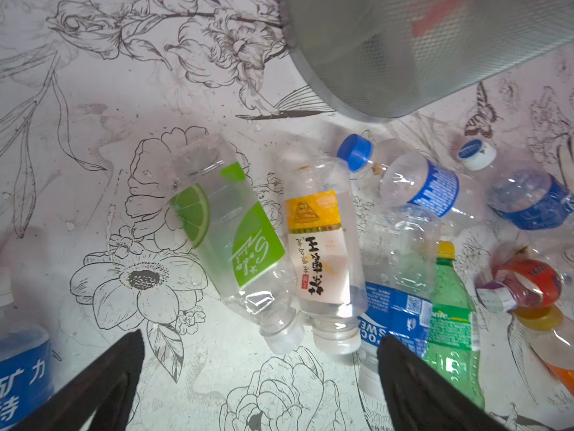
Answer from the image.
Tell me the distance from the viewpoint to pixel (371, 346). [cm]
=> 21.7 centimetres
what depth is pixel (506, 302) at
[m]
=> 0.316 metres
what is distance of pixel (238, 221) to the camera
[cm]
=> 16.3 centimetres
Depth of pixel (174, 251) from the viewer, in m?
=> 0.196 metres
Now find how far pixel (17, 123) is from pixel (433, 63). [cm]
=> 31.2 centimetres
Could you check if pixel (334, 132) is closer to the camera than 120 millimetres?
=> no
